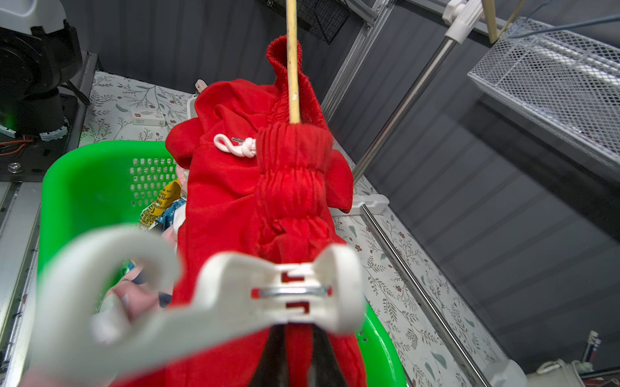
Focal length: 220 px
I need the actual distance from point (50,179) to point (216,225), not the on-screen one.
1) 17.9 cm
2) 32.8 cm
1
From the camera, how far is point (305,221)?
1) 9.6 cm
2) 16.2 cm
1
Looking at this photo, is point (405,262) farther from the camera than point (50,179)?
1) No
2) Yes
2
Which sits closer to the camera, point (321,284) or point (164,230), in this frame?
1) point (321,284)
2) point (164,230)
1
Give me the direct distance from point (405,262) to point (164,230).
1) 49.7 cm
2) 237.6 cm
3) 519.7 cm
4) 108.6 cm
1
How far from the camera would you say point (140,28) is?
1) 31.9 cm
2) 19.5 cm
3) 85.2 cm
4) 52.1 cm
4
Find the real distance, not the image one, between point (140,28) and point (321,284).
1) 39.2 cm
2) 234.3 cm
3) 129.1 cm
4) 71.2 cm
4
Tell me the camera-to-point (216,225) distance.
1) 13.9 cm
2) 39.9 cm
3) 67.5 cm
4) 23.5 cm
1
